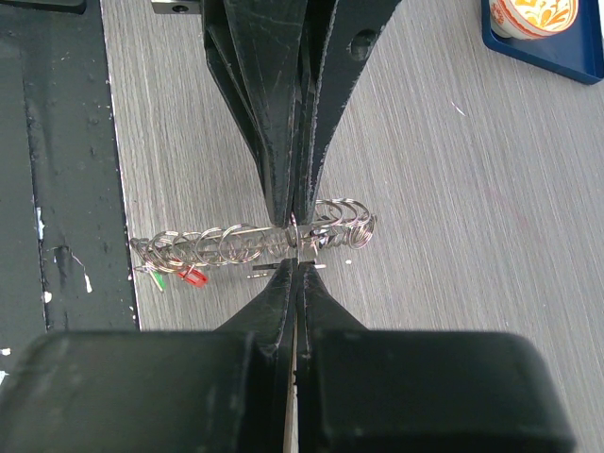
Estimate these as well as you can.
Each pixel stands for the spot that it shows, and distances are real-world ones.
Q1. How far are the point at column 485, row 71 and the point at column 586, row 227 from each other? Roughly is fine. Answer in a sentence.
A1. A string stretched from the point at column 485, row 71 to the point at column 586, row 227 would measure 244 millimetres.

Q2. How far are the point at column 237, row 411 and the point at column 490, row 133 from each other? Roughly is fine. Answer in a sentence.
A2. A string stretched from the point at column 237, row 411 to the point at column 490, row 133 would measure 495 millimetres.

Q3. How far are the point at column 53, row 135 and the point at column 569, row 199 from each other? Roughly is fine. Answer in a sentence.
A3. A string stretched from the point at column 53, row 135 to the point at column 569, row 199 would measure 577 millimetres.

Q4. In terms of distance to the camera, which is greater: the point at column 490, row 133 or the point at column 237, row 411? Answer in a sentence.
A4. Of the pair the point at column 490, row 133 and the point at column 237, row 411, the one farther out is the point at column 490, row 133.

Q5. Which is nearer to the camera, would you say: the point at column 53, row 135 or the point at column 569, row 199? Answer in a sentence.
A5. In the depth comparison of the point at column 53, row 135 and the point at column 569, row 199, the closer one is the point at column 53, row 135.

